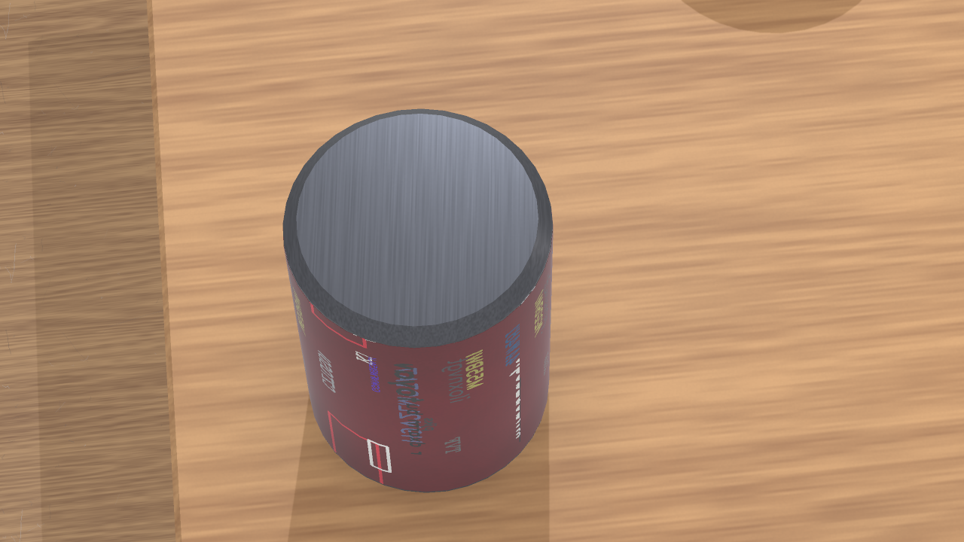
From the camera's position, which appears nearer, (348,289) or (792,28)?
(348,289)

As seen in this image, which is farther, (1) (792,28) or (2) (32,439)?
(2) (32,439)

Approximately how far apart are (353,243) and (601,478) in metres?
0.132

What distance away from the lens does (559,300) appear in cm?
80.6

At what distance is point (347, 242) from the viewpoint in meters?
0.692

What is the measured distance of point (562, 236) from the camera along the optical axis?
2.679 feet

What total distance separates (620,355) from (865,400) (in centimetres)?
7.7

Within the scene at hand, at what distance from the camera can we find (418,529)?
2.529 ft

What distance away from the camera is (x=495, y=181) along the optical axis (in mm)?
700

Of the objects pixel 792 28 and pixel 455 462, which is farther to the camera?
pixel 792 28

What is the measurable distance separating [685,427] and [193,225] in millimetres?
171

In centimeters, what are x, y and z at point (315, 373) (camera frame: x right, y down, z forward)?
(-4.8, 2.9, 73.7)

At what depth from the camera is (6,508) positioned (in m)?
1.596

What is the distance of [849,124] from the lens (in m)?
0.834

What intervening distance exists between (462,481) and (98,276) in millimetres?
937

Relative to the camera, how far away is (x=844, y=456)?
0.780m

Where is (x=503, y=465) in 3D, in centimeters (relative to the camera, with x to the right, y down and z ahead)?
(0.7, 5.9, 77.3)

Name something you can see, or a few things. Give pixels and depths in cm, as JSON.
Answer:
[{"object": "can", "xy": [422, 296], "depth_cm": 68.4}]
